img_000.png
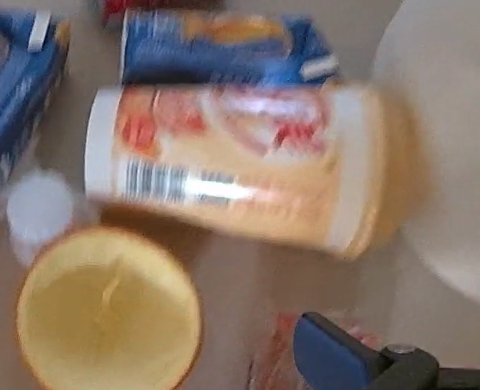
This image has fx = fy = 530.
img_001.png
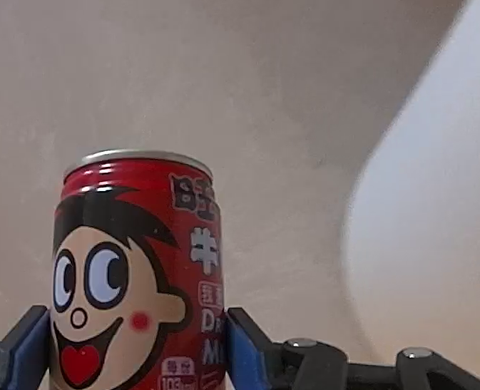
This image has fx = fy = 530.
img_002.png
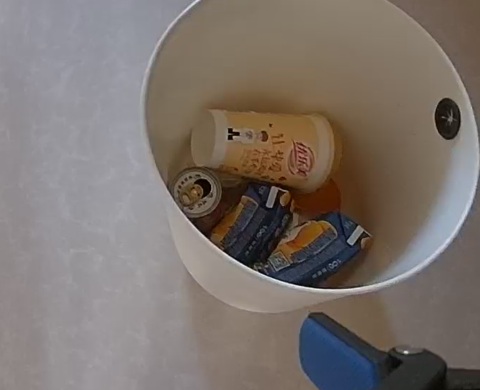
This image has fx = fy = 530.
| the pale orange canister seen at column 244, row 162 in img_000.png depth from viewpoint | 22 cm. |
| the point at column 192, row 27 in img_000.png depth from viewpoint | 26 cm. |
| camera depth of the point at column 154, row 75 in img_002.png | 34 cm. |
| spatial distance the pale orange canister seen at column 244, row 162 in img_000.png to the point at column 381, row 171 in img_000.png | 6 cm. |
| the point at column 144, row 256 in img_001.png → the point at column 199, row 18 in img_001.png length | 30 cm. |
